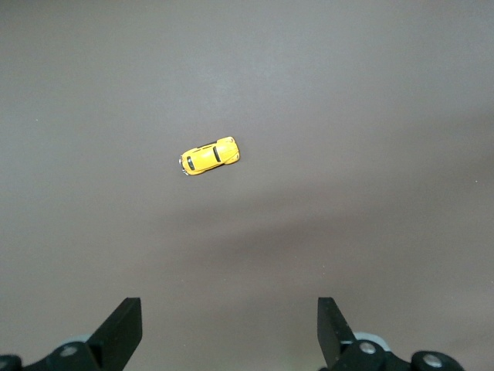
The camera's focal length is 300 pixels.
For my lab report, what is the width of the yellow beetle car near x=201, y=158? 44 mm
